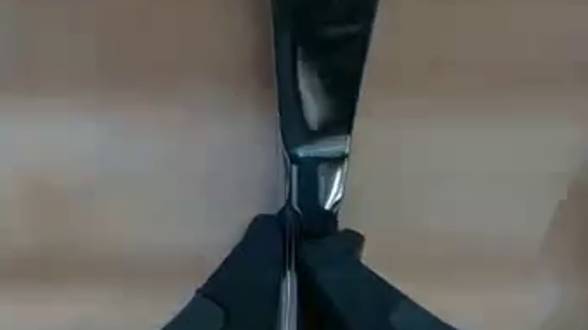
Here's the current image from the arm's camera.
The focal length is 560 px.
Question: How far does the camera sit from pixel (179, 6)?
a) 177 mm
b) 83 mm
Answer: b) 83 mm

Question: How far is pixel (70, 145) from where the picture was taken?
a) 93 mm
b) 59 mm
c) 37 mm
Answer: a) 93 mm

Question: Quick one: depth of pixel (108, 30)?
a) 83 mm
b) 47 mm
Answer: a) 83 mm

Question: what depth is pixel (209, 118) at
a) 31 mm
b) 54 mm
c) 95 mm
Answer: c) 95 mm

